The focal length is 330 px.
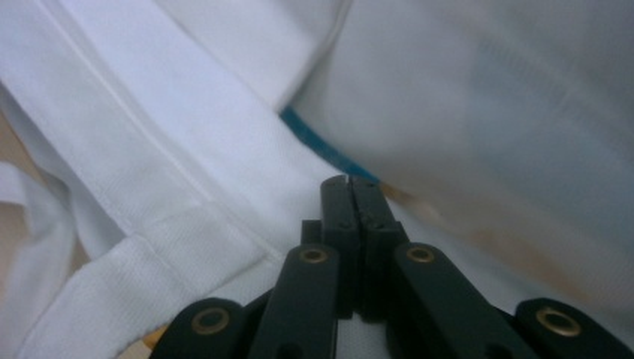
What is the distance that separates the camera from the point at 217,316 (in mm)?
56

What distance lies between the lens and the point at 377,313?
7.8 cm

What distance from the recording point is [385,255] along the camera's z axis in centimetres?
7.5

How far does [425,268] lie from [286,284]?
27mm

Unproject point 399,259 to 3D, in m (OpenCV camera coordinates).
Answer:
(0.017, 0.016, 0.066)

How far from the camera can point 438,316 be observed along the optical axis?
2.02 inches

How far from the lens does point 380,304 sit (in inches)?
3.03

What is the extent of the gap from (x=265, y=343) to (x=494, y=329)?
0.114ft

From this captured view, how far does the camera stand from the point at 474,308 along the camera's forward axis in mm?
54

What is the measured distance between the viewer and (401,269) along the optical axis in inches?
2.49

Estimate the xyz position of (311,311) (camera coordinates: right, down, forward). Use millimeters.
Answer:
(-1, 22, 54)

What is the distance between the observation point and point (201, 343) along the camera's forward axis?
0.051 m

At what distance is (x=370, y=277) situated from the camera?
76 millimetres

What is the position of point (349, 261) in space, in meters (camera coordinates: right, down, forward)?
(0.008, 0.019, 0.076)
